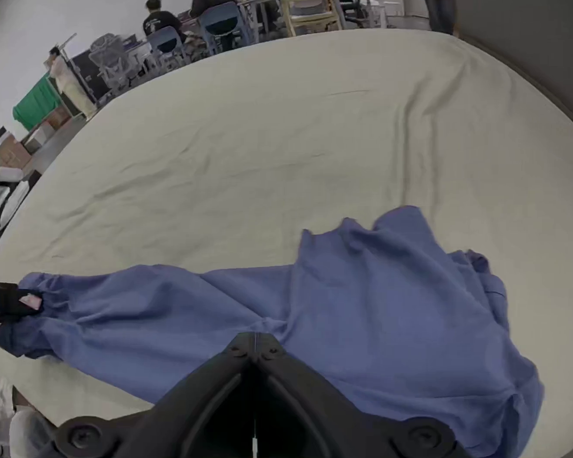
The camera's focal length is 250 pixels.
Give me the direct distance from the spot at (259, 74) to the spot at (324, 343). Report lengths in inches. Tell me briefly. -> Estimated: 28.9 inches.
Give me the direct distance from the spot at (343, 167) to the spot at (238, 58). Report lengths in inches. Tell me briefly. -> Estimated: 34.4 inches.
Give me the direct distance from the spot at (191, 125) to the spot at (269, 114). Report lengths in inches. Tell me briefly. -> Estimated: 7.7 inches.
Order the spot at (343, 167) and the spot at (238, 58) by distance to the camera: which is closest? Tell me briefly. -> Looks like the spot at (343, 167).
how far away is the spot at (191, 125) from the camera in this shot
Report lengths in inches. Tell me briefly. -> About 20.4 inches from the camera.
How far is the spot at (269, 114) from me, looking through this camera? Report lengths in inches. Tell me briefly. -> Maybe 18.2 inches.
